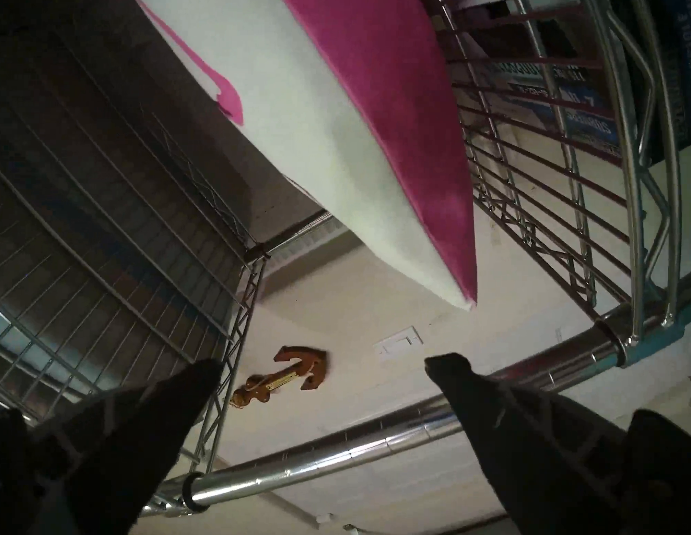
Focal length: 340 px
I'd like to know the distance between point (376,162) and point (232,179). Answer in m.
0.567 meters
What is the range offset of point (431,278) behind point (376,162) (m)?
0.026 meters
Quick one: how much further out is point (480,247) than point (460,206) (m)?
0.531 meters
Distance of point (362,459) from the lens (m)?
0.204 meters
